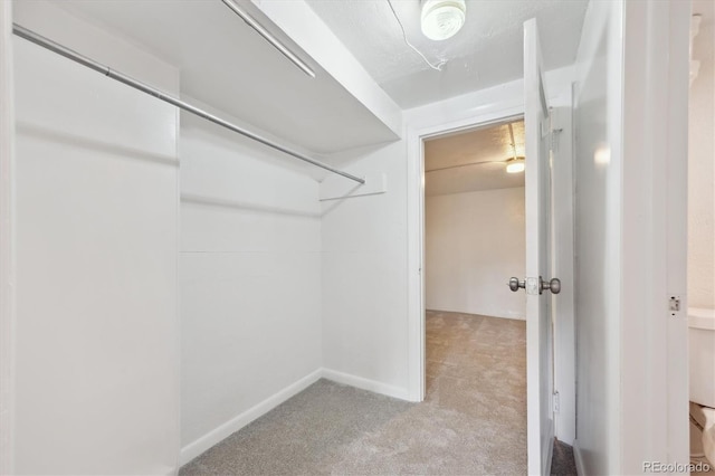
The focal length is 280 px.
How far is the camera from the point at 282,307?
209cm

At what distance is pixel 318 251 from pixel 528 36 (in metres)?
1.96

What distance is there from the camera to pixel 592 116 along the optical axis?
1149mm

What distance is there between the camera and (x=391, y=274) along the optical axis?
2156 mm

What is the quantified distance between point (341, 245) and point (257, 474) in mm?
1549

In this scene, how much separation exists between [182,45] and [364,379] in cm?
236

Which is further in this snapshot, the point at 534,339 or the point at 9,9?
the point at 534,339

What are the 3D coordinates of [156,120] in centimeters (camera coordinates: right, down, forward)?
(-87, -51, 121)

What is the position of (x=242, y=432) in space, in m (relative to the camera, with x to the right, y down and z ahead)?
(-0.70, 1.20, 1.70)

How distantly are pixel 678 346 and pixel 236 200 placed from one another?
1968mm

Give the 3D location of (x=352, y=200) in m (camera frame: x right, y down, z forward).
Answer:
(-0.04, -0.32, 2.34)

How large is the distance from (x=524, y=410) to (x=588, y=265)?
1205 mm

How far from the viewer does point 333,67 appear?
53.1 inches

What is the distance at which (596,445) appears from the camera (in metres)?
1.08

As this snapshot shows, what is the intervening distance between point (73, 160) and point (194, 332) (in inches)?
38.4

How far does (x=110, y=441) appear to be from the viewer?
3.47ft

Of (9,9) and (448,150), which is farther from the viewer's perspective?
(448,150)

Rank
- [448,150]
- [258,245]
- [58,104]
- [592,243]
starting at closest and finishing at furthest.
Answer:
[58,104] < [592,243] < [258,245] < [448,150]

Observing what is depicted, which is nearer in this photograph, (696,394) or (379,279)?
(696,394)

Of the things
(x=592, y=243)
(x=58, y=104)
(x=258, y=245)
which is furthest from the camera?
(x=258, y=245)

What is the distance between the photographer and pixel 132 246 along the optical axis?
3.69 feet

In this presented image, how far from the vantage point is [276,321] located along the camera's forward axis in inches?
80.3

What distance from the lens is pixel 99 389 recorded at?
104 cm
